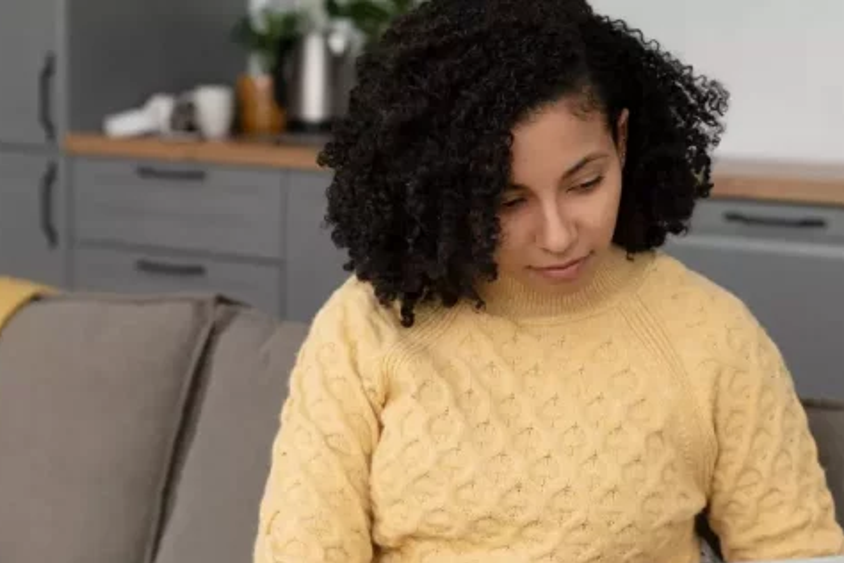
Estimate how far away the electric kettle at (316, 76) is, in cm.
405.9
